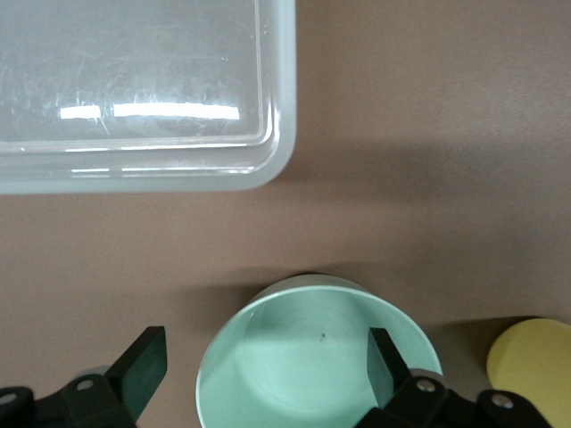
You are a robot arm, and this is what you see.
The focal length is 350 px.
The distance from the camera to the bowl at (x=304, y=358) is twenty centimetres.
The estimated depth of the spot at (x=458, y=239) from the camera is nineteen centimetres.
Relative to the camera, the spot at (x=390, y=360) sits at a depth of twelve centimetres.
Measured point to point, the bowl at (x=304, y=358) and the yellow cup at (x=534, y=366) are twelve centimetres apart.
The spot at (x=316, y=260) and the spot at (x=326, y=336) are four centimetres apart.
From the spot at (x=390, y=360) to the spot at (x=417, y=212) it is nine centimetres.
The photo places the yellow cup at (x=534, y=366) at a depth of seventeen centimetres.
